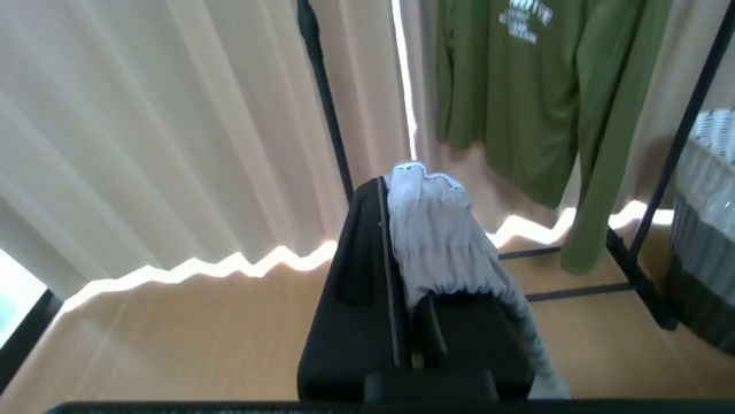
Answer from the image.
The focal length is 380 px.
- Okay, how far behind the surface at (624,78) does the surface at (619,248) sit (inches)? Number only.
= 23.5
- What is the true 3D distance from the surface at (461,154) to the surface at (386,76) (inches)? Number only.
= 12.3
- Tell me the distance from the viewpoint to the surface at (678,85). Give it in inches. Number only.
= 37.1
- what's the gap in depth from the surface at (386,76) to the surface at (461,154)
Give it in inches. Number only.
= 5.9
- Give me the range from the camera to the surface at (132,145). Give it in inches. Number only.
= 40.3
